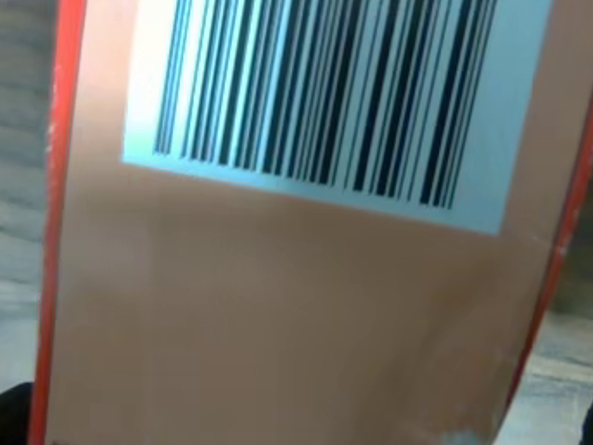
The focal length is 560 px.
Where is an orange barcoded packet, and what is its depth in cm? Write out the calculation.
Position in the image: (339, 66)
Opposite edges: (50, 198), (571, 231)
Size in pixels = sqrt((571 - 50)^2 + (231 - 198)^2) = 522 px
True size: about 5.5 cm
Depth = focal length * true size / size in pixels = 560 * 5.5 / 522 = 5.9 cm
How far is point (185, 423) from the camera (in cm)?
6.4
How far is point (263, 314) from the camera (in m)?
0.061
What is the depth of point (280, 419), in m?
0.064
